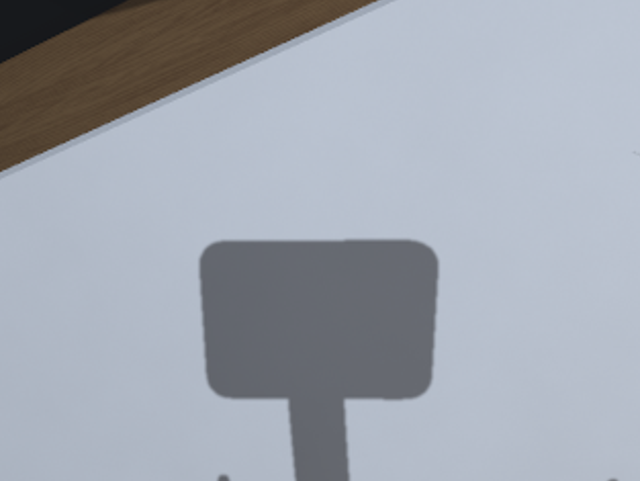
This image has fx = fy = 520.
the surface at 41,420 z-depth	0.158 m.
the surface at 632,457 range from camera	0.130 m.
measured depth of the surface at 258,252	0.140 m.
